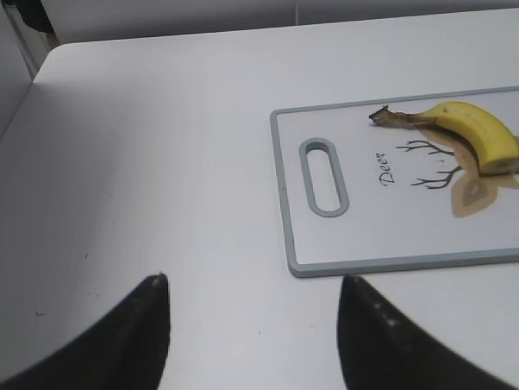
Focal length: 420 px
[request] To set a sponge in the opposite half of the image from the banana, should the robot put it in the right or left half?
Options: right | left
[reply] left
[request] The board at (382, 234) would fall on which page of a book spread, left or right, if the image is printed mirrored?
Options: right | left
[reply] left
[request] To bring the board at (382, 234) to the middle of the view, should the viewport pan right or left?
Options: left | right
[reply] right
